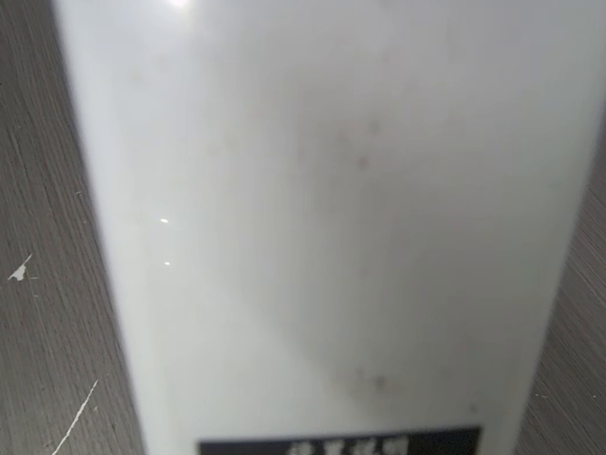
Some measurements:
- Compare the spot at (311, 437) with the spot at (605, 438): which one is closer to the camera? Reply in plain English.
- Looks like the spot at (311, 437).
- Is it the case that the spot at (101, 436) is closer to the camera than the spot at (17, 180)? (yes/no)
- Yes.
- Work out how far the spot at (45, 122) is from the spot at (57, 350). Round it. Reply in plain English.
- That's roughly 19 cm.
